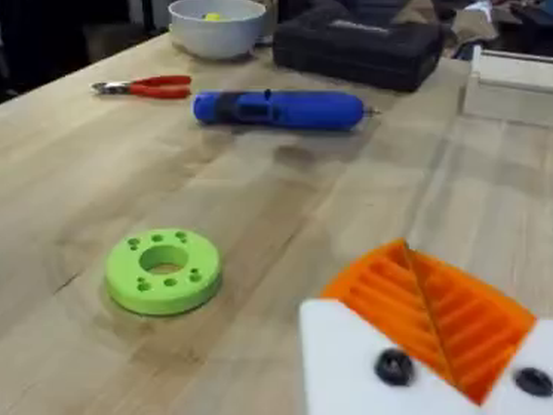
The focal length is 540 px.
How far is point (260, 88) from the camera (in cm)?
77.7
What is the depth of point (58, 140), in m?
0.626
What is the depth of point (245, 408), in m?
0.338
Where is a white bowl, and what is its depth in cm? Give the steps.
Position in the image: (217, 39)
Endpoints: (171, 27), (263, 27)
Size in pixels = 263 - 171 = 92 px
True size ≈ 14.2 cm
Depth = focal length × true size / size in pixels = 540 × 14.2 / 92 = 83.3 cm
